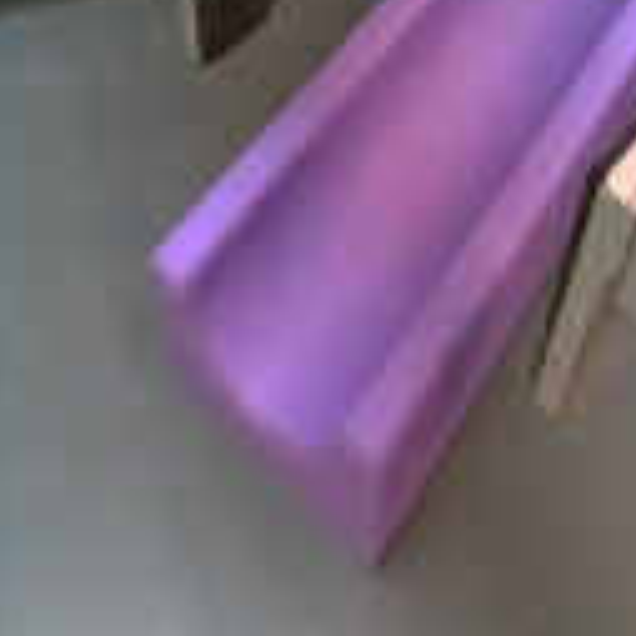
Q1. Is the camera closer to the surface at (333, 122) than to the surface at (102, 62)? Write 1 for yes and 0 for no.
A1. 1

Q2. Is the camera closer to the surface at (608, 232) than to the surface at (503, 82)? Write 1 for yes and 0 for no.
A2. 1

Q3. Is the camera closer to the surface at (137, 348) than to the surface at (358, 523)? Write 1 for yes and 0 for no.
A3. 0

Q4. The surface at (122, 523) is how far from the camera?
A4. 170 millimeters

Q5. I'd like to know the distance between the surface at (137, 348) and the surface at (333, 122).
A5. 62 millimeters

